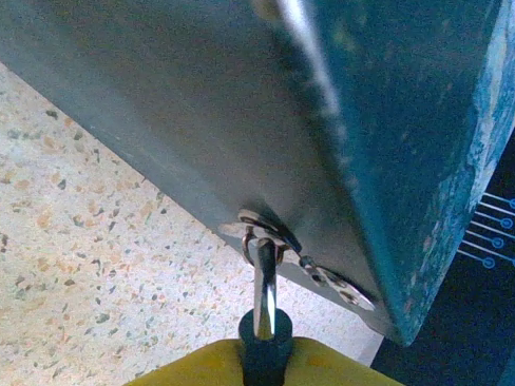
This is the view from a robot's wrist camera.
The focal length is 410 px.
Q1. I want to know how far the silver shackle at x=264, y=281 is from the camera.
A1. 82 mm.

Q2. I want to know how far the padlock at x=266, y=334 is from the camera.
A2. 78 mm.

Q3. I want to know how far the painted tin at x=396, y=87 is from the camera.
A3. 45 mm.

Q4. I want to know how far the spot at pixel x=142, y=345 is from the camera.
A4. 144 mm.

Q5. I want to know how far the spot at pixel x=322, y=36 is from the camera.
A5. 35 mm.

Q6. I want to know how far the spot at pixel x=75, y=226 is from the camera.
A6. 105 mm.

